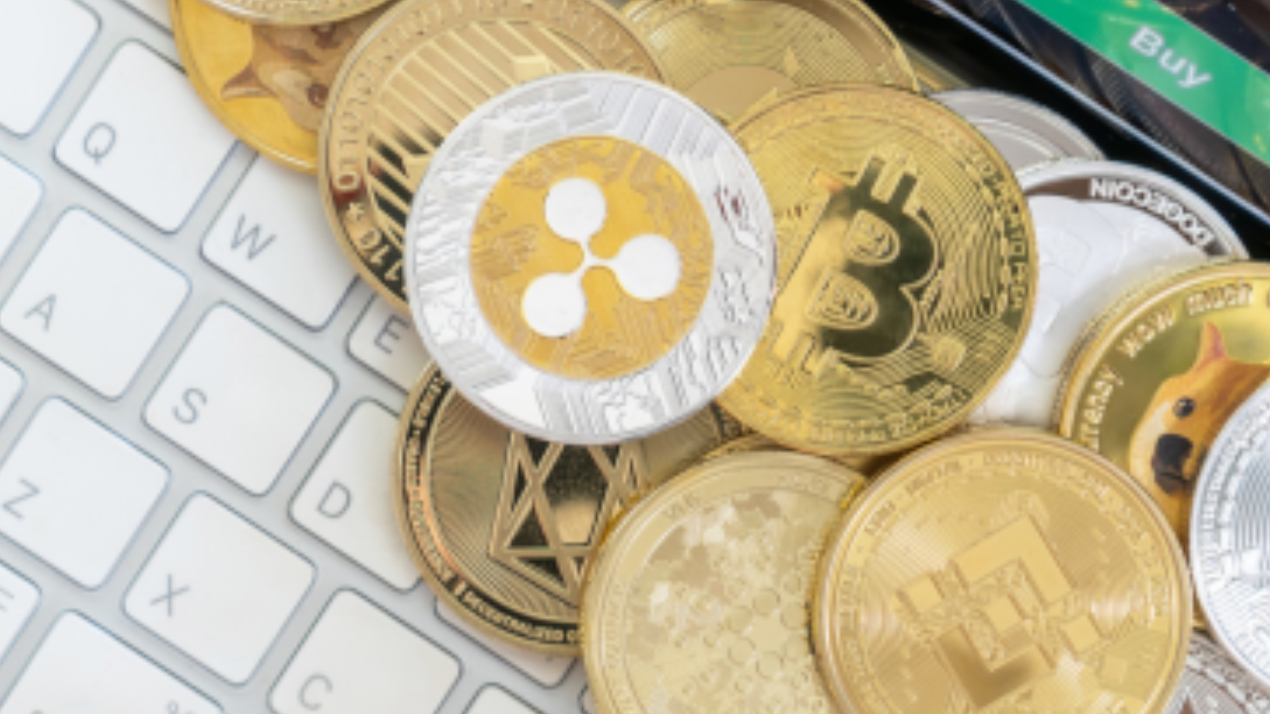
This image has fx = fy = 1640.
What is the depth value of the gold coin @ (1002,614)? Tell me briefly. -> About 171 millimeters from the camera.
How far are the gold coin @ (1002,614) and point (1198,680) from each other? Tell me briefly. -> Roughly 24 millimeters.
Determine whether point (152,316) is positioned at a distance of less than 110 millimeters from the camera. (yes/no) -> no
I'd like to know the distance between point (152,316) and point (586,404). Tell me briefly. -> Estimated: 47 millimeters.
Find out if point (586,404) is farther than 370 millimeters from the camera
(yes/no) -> no
